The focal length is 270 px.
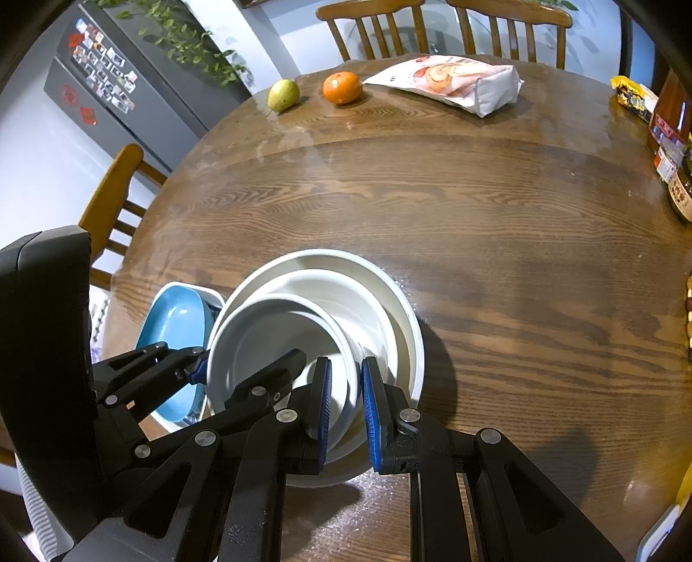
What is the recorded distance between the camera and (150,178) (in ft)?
1.844

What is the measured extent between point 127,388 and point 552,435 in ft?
0.845

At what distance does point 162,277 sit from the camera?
327 mm

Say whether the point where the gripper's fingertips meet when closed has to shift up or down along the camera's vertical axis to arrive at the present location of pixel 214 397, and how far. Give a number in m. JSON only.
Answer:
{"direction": "down", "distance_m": 0.019}

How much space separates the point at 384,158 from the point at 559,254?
7.99 inches

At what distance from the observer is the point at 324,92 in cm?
32.1

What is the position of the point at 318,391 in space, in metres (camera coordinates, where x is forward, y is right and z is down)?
(0.094, -0.009, 0.035)

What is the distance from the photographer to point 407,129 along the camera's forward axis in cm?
27.3

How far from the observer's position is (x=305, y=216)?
26.7 centimetres

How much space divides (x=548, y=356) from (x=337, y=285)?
157mm

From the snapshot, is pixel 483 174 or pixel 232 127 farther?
pixel 232 127

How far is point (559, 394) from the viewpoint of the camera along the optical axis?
0.131 metres

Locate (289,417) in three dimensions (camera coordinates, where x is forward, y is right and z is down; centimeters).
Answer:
(7.8, -1.7, 3.9)

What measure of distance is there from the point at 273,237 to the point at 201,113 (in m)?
1.223

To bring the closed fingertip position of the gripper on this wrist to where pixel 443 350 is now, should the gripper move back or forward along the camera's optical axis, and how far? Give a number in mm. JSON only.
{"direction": "forward", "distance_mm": 45}

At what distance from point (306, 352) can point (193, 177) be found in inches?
18.18

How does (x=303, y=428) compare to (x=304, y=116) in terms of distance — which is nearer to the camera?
(x=303, y=428)

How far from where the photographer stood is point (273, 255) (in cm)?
26.0

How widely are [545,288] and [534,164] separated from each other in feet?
0.469

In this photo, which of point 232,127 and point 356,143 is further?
point 232,127

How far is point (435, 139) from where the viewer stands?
0.253m

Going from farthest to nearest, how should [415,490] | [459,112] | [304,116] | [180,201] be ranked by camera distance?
1. [180,201]
2. [304,116]
3. [459,112]
4. [415,490]

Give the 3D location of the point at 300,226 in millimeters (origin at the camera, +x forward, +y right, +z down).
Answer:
(263, -44, -70)

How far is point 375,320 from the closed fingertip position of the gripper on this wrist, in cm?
3.4

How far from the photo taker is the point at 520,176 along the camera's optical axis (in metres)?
0.201

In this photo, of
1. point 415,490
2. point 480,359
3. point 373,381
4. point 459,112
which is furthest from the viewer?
point 459,112

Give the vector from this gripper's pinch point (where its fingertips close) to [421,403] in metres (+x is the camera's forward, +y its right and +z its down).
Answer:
(0.037, 0.052, 0.036)
